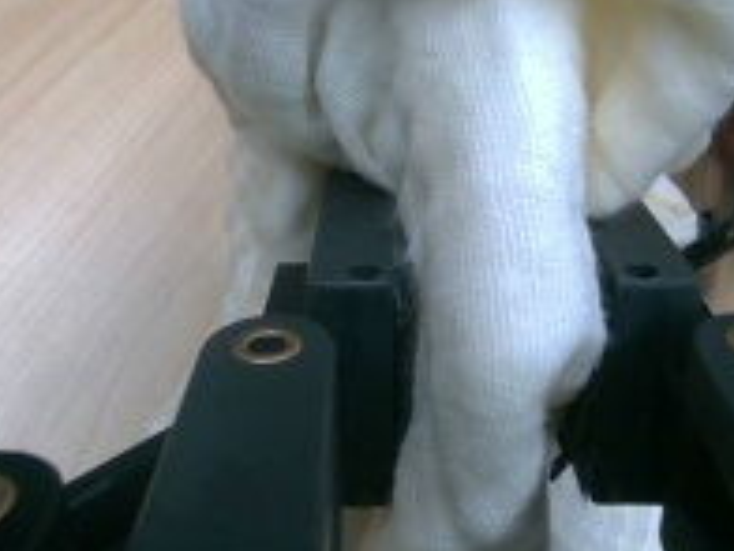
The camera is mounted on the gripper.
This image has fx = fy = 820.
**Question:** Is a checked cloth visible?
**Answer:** no

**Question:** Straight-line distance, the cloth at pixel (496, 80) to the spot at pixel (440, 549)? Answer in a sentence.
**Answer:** The distance is about 4.9cm.

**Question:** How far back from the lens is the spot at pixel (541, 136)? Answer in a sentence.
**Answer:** It's 8.2cm away.

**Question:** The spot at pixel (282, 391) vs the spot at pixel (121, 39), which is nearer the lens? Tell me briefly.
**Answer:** Looks like the spot at pixel (282, 391).

